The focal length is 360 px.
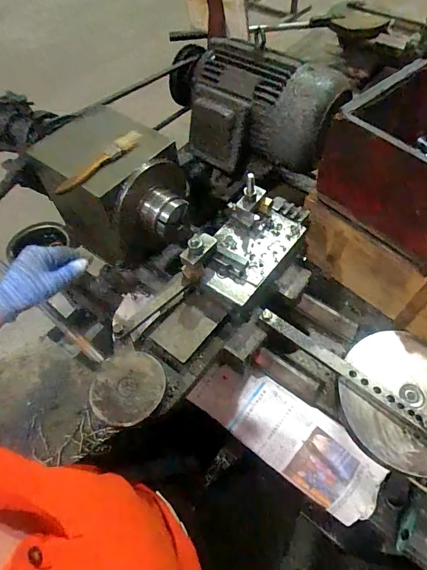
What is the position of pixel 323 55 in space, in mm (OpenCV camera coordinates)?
(416, -868, 1377)

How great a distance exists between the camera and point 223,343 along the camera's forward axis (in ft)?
1.76

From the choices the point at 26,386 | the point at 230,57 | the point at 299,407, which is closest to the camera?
the point at 299,407

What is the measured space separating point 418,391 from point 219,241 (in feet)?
1.16

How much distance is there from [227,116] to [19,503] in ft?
2.26

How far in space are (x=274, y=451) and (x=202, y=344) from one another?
22.4 centimetres

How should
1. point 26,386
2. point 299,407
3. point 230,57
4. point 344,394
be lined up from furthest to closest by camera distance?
point 26,386 → point 230,57 → point 299,407 → point 344,394

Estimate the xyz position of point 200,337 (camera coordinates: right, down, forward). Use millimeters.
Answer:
(-18, 77, 522)

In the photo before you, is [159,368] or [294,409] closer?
[159,368]

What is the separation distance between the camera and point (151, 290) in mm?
639

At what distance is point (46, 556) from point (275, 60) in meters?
0.79

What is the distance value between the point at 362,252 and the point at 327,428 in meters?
0.32

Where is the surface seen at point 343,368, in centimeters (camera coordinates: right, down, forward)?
(17.9, 11.6, 49.0)

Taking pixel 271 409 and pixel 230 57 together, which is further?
pixel 230 57

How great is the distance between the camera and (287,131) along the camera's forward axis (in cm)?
70.5

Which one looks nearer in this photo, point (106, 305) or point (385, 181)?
point (385, 181)

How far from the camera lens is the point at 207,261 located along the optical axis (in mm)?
539

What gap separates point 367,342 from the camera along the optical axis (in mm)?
523

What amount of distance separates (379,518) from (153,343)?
426mm

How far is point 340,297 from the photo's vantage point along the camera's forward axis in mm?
732

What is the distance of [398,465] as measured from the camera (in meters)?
0.43

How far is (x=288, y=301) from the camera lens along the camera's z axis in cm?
58.9

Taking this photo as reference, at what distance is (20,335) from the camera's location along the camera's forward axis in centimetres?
146.7
